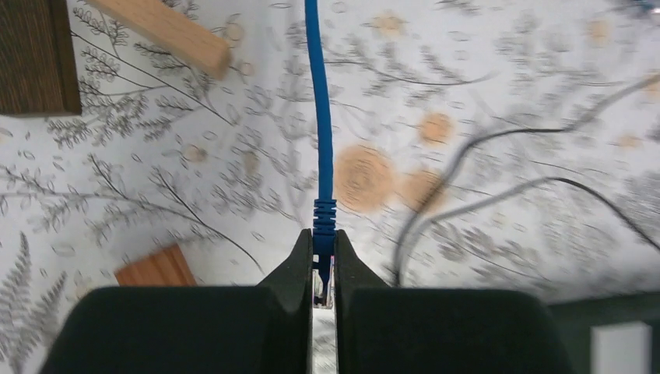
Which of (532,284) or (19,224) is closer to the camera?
(19,224)

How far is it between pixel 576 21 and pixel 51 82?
30.5 centimetres

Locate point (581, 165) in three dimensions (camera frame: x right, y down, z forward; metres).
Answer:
(0.170, -0.017, 0.226)

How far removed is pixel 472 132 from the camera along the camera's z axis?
210 mm

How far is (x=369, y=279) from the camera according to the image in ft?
0.290

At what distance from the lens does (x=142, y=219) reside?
0.179 metres

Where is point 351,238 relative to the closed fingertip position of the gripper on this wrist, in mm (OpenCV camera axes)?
(14, 10, 52)

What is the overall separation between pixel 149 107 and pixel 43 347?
13.9 cm

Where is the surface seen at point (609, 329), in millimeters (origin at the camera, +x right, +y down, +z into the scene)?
(162, 81, 194)

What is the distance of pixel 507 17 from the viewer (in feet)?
0.684

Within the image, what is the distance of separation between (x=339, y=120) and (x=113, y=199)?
13.0cm

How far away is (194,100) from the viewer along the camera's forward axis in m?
0.180

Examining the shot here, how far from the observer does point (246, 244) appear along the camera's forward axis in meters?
0.190

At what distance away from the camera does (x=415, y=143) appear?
20.4 cm

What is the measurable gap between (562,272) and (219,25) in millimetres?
269

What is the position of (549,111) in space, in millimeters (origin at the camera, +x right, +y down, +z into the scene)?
(144, -52, 219)

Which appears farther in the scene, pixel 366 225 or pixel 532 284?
pixel 532 284

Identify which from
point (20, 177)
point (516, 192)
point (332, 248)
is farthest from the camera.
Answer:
point (516, 192)

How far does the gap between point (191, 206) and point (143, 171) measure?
0.100 ft

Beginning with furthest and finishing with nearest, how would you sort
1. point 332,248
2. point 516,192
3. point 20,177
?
1. point 516,192
2. point 20,177
3. point 332,248

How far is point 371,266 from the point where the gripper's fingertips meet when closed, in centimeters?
6.7

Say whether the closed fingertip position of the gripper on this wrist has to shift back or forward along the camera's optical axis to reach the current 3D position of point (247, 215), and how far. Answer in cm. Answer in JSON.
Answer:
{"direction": "forward", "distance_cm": 4.0}

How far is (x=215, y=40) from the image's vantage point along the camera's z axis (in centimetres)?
15.6

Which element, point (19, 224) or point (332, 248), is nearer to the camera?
point (332, 248)

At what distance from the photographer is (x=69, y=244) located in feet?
0.571

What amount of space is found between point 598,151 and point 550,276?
9.2cm

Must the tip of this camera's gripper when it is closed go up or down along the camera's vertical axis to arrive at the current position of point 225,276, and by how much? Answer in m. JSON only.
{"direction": "down", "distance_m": 0.030}
